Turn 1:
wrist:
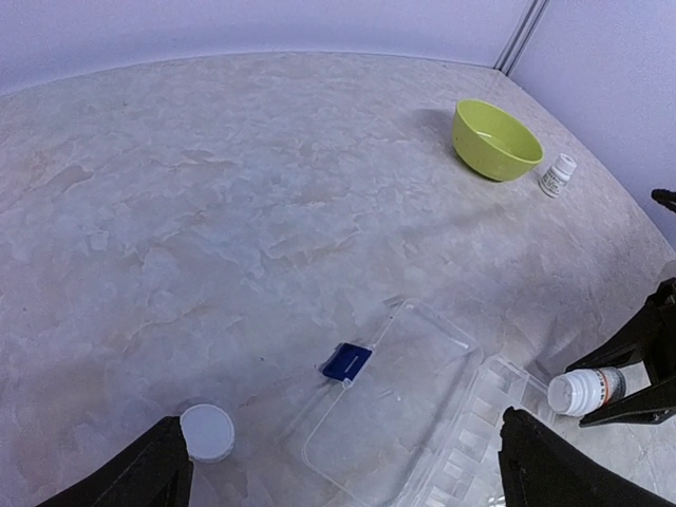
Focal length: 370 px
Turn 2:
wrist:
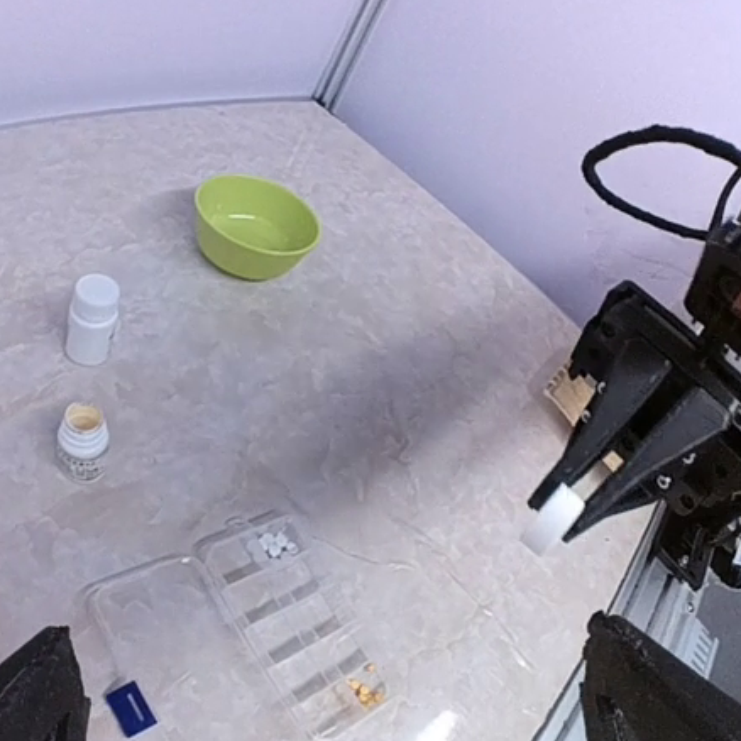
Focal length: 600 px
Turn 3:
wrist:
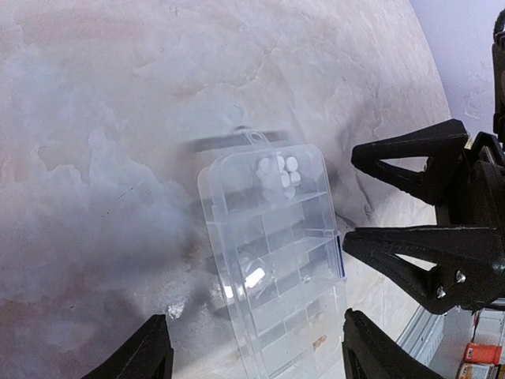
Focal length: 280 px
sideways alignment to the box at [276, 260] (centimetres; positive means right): +1.1
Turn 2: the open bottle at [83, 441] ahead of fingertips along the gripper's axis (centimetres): 19.4
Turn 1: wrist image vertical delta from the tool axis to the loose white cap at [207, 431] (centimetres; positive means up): -6.3
